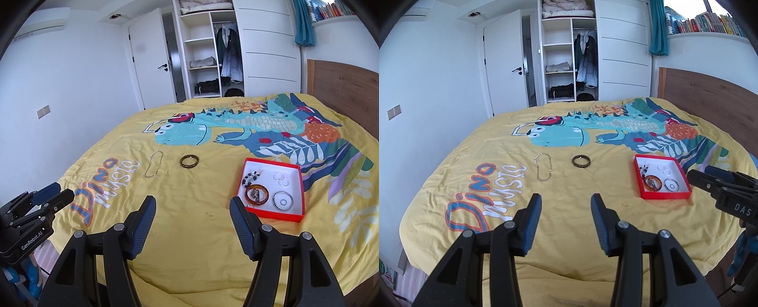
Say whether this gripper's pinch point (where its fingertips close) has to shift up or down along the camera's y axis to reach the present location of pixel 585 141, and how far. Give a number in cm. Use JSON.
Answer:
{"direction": "up", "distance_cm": 12.7}

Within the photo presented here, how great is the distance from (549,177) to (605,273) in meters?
0.378

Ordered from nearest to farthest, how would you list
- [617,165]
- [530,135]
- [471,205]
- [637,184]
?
[471,205], [637,184], [617,165], [530,135]

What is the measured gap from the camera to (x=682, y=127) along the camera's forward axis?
691 millimetres

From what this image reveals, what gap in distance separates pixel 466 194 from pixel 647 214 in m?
0.617

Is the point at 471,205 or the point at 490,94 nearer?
the point at 471,205

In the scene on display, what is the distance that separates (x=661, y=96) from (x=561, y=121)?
1.291 meters

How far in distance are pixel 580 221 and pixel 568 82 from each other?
1.955m

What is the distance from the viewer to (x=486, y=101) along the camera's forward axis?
212.2 cm

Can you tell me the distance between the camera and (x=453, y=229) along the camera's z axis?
30.9 cm

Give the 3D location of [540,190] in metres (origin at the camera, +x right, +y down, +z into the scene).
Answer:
(-0.087, 0.104, 0.471)

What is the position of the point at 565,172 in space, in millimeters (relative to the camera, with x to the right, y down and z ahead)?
(-5, 51, 546)

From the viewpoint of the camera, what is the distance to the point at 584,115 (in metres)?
1.046

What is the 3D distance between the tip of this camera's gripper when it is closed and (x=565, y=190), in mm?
346

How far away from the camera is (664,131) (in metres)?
0.779

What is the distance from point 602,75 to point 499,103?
1642 mm

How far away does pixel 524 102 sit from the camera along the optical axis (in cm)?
192.4

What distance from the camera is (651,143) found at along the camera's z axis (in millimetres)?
650

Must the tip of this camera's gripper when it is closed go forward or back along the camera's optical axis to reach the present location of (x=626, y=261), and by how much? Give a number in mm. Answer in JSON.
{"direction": "back", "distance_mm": 80}

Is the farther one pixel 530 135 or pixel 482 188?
pixel 530 135

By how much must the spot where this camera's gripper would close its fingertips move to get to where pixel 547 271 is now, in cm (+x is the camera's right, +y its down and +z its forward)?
(-4.0, 21.0, 11.8)

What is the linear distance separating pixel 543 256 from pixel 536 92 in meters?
2.160

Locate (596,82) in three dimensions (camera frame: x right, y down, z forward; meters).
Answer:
(0.356, -0.930, 1.559)

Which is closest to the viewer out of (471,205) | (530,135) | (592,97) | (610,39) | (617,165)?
(471,205)

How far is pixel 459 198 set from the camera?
42.3 cm

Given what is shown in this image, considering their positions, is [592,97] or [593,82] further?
[592,97]

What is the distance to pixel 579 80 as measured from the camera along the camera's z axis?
1.580 meters
